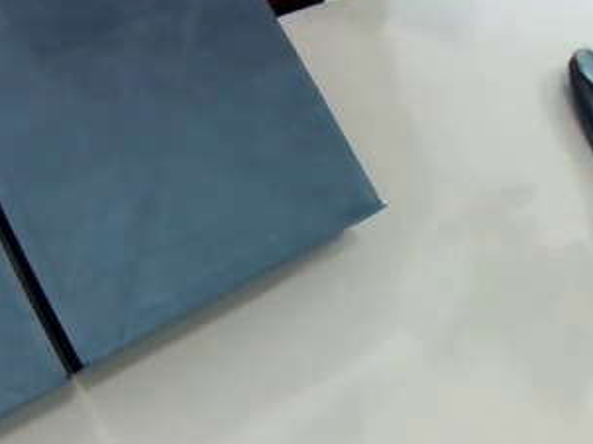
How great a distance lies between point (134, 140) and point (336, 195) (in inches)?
5.11

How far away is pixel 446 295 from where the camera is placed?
1.657 feet

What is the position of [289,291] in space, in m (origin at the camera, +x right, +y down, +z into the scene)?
(-0.005, 0.047, 0.483)

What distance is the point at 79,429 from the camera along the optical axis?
1.349 ft

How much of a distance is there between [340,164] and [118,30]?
0.540 feet

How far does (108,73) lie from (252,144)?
9.9 centimetres

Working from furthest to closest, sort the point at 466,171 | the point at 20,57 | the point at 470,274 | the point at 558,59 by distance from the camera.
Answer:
the point at 558,59 → the point at 466,171 → the point at 470,274 → the point at 20,57

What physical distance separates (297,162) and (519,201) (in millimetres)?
212

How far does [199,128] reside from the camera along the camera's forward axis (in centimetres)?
43.2

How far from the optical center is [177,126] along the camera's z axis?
1.403 ft

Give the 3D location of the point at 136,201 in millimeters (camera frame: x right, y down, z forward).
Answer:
(-93, -13, 408)

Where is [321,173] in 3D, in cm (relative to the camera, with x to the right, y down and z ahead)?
(1.6, -3.1, 45.0)

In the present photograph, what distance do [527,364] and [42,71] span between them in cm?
38.3

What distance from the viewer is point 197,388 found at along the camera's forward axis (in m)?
0.439

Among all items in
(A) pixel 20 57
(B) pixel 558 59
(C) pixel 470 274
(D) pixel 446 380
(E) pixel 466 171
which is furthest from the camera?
(B) pixel 558 59

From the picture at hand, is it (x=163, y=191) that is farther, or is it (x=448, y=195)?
(x=448, y=195)

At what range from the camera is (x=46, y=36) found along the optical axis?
415 millimetres

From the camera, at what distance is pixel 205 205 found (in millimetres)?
421

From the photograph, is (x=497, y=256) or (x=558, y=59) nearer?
(x=497, y=256)

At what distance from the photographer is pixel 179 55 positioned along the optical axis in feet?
1.443

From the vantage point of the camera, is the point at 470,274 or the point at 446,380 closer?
the point at 446,380

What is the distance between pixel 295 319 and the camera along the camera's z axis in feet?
1.555

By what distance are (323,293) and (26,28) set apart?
0.262 meters
